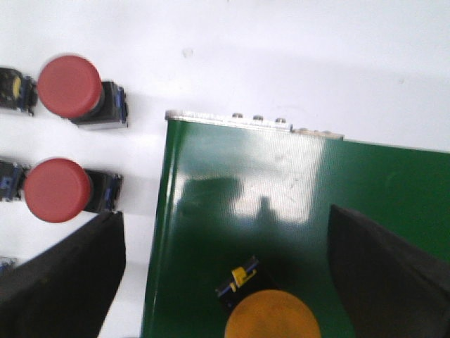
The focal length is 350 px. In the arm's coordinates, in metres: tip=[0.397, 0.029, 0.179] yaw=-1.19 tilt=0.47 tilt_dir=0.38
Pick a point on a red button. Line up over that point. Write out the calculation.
Red button: at (57, 188)
Where the gripper would land: (219, 226)
Error right in the picture ≈ -0.096 m
Error up in the picture ≈ 0.020 m
Picture right, in the arm's axes = (cos(yaw), sin(yaw)) = (cos(-1.19), sin(-1.19)) = (0.372, -0.928)
Picture up, in the arm's axes = (-sin(yaw), cos(yaw)) = (0.928, 0.372)
Move = error right × picture right + error up × picture up = -0.096 × (0.372, -0.928) + 0.020 × (0.928, 0.372) = (-0.017, 0.097) m
Goal = tip + move = (0.397, 0.029) + (-0.017, 0.097) = (0.380, 0.126) m
Length of the move = √((-0.017)² + 0.097²) = 0.098 m
Lined up to begin with (within 0.02 m)? 0.098 ≥ 0.02, so no
